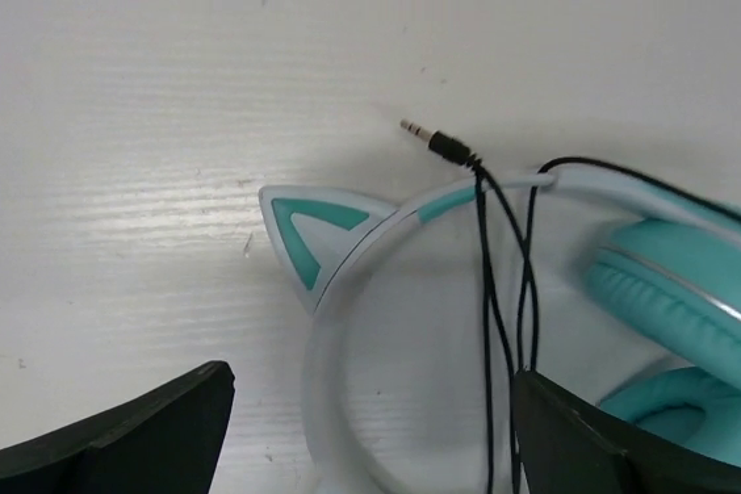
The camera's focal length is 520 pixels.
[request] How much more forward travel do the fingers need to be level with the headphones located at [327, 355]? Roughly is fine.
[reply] 53 mm
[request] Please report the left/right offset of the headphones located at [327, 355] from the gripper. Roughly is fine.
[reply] Left 22 mm
